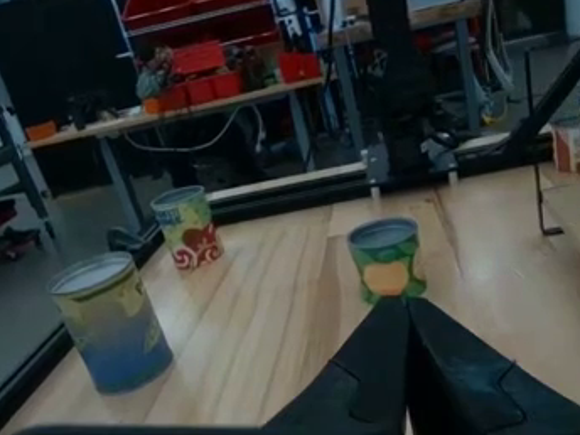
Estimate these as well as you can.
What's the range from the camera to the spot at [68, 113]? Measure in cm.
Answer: Approximately 331.3 cm.
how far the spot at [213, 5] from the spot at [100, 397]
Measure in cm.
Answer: The distance is about 358.2 cm.
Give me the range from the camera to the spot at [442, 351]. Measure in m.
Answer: Around 0.077 m.
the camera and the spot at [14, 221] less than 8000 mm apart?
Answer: Yes
